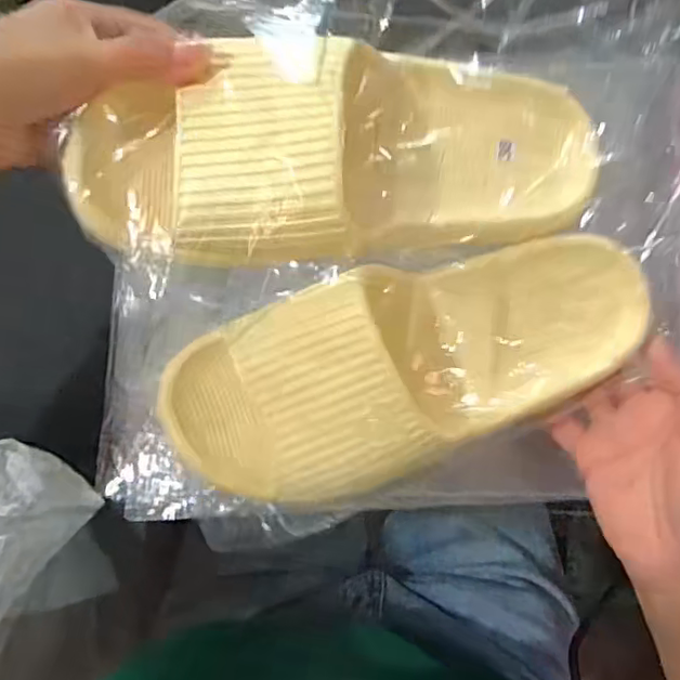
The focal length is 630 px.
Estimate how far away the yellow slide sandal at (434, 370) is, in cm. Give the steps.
Endpoints: (183, 463), (634, 257)
Physical size ≈ 24.3 cm
Size in pixels = √((634 − 183)² + (463 − 257)²) = 496 px
Depth = focal length × physical size ÷ size in pixels = 630 × 24.3 ÷ 496 = 30.9 cm
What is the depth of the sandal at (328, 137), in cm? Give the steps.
Endpoints: (59, 151), (599, 151)
Physical size ≈ 25.3 cm
Size in pixels = 599 − 59 = 540 px
Depth = focal length × physical size ÷ size in pixels = 630 × 25.3 ÷ 540 = 29.5 cm
